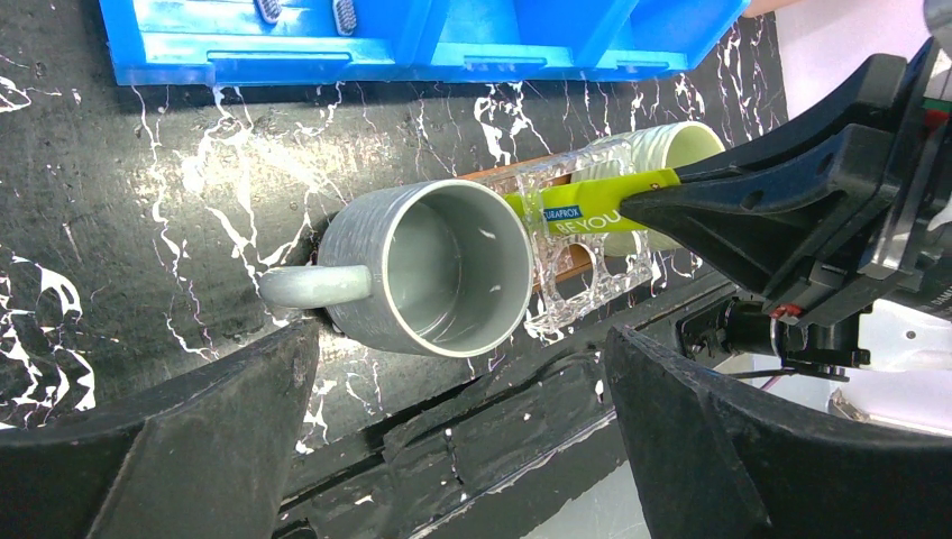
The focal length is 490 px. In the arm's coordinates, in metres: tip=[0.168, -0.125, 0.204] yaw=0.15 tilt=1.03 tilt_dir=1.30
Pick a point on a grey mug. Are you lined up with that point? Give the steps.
Grey mug: pixel (418, 280)
Where the gripper would land if lowered vertically: (292, 307)
Error right in the image ≈ 0.071 m
Error up in the image ≈ 0.018 m
Image right, in the arm's axes = (cos(yaw), sin(yaw)) = (cos(0.15), sin(0.15)) = (0.989, 0.149)
Image up, in the arm's axes = (-sin(yaw), cos(yaw)) = (-0.149, 0.989)
Move = error right × image right + error up × image up = 0.071 × (0.989, 0.149) + 0.018 × (-0.149, 0.989) = (0.068, 0.028) m
Goal = tip + move = (0.168, -0.125) + (0.068, 0.028) = (0.236, -0.097) m
Distance to move = √(0.068² + 0.028²) = 0.074 m
Lined up (within 0.02 m)? 0.074 ≥ 0.02, so no
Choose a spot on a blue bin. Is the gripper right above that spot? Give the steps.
Blue bin: pixel (183, 42)
Where the gripper would land if lowered vertically: (292, 307)
Error right in the image ≈ -0.068 m
Error up in the image ≈ 0.129 m
Image right, in the arm's axes = (cos(yaw), sin(yaw)) = (cos(0.15), sin(0.15)) = (0.989, 0.149)
Image up, in the arm's axes = (-sin(yaw), cos(yaw)) = (-0.149, 0.989)
Move = error right × image right + error up × image up = -0.068 × (0.989, 0.149) + 0.129 × (-0.149, 0.989) = (-0.086, 0.117) m
Goal = tip + move = (0.168, -0.125) + (-0.086, 0.117) = (0.082, -0.008) m
Distance to move = √((-0.086)² + 0.117²) = 0.145 m
Lined up (within 0.02 m)? 0.145 ≥ 0.02, so no
